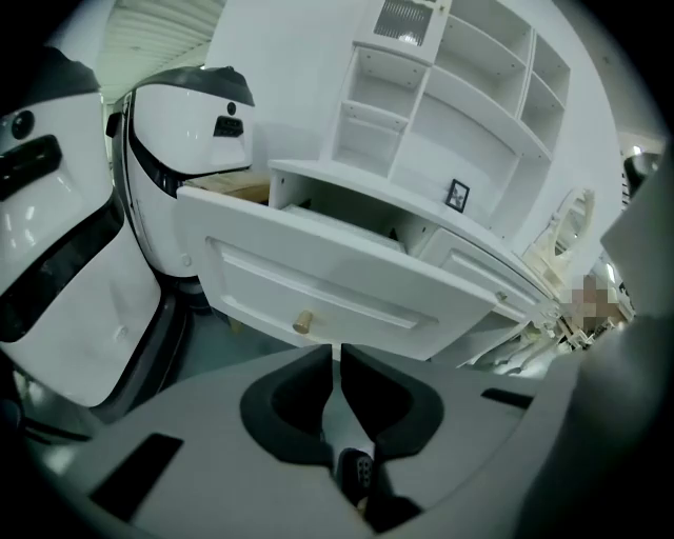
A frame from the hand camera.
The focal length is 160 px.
Question: Tell me the distance from the viewpoint to the spot at pixel (391, 198).
Answer: approximately 0.31m

Question: Tell me the distance from the viewpoint to the spot at pixel (200, 306).
Answer: approximately 0.71m

Question: Tell me the distance from the viewpoint to the spot at pixel (249, 157).
Answer: approximately 0.68m

Question: Tell me the distance from the viewpoint to the spot at pixel (262, 179).
Answer: approximately 0.47m

